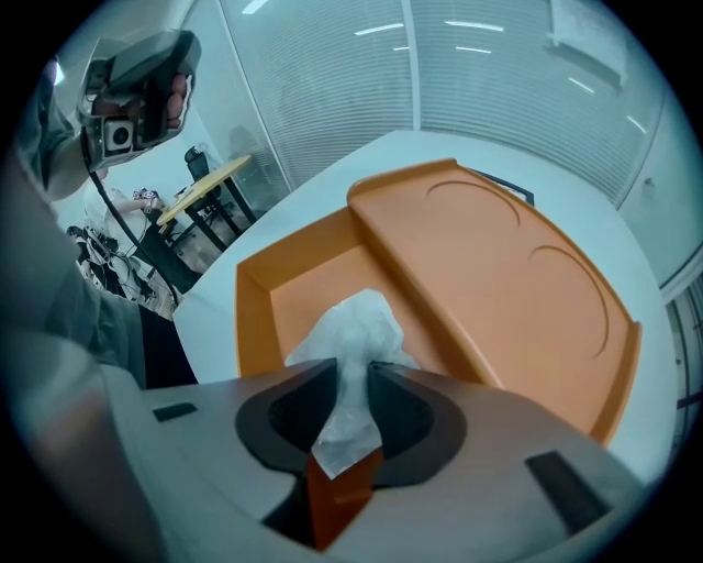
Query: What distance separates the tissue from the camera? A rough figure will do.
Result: 4 inches
